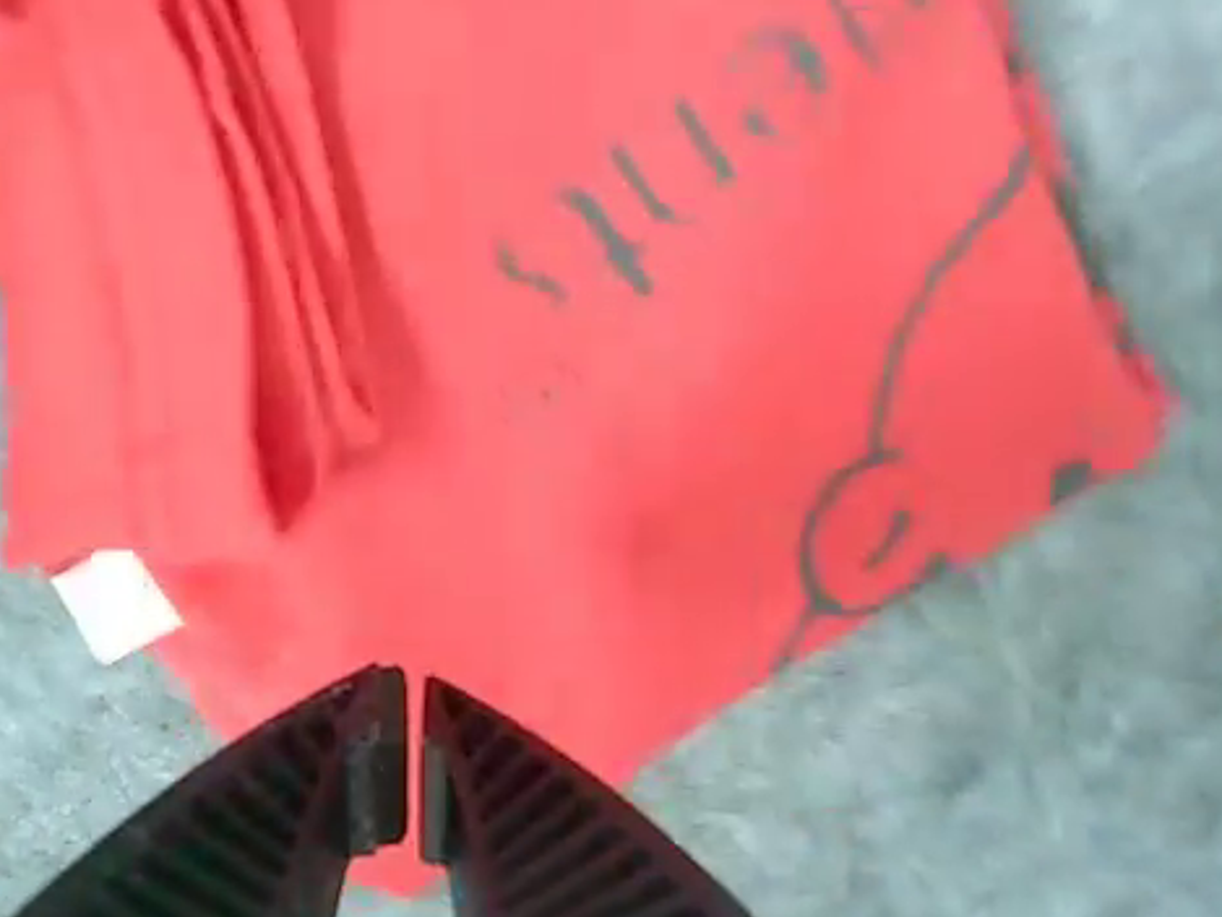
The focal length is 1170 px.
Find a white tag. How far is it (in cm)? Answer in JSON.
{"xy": [115, 605], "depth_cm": 20.5}
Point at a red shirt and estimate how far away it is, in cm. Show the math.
Position in the image: (676, 405)
Endpoints: (3, 334), (1129, 334)
Apparent size = 1129 - 3 = 1126 px
True size ≈ 16.9 cm
Distance = focal length × true size / apparent size = 1170 × 16.9 / 1126 = 17.6 cm
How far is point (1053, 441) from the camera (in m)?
0.19
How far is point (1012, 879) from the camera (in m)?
0.23
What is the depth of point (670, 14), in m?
0.16
